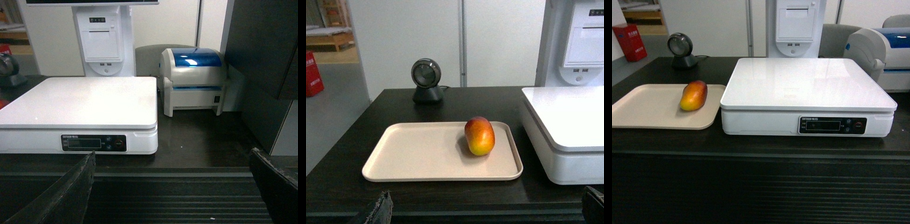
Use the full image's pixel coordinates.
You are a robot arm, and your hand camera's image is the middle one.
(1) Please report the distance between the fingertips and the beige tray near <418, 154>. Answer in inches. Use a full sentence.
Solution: From the end effector fingertips to the beige tray near <418, 154> it is 16.4 inches.
